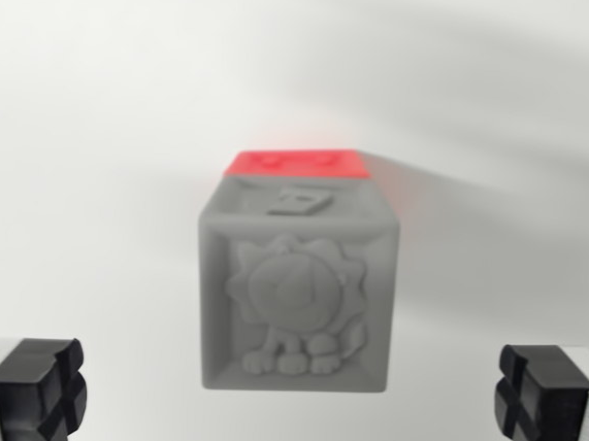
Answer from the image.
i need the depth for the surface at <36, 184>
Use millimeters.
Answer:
249
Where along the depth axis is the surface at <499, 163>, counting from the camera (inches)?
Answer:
9.5
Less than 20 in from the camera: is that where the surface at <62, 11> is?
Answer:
yes
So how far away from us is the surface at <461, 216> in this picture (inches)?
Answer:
9.8
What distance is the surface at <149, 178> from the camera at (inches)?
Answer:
9.7
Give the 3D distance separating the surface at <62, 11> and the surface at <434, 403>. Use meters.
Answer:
0.261
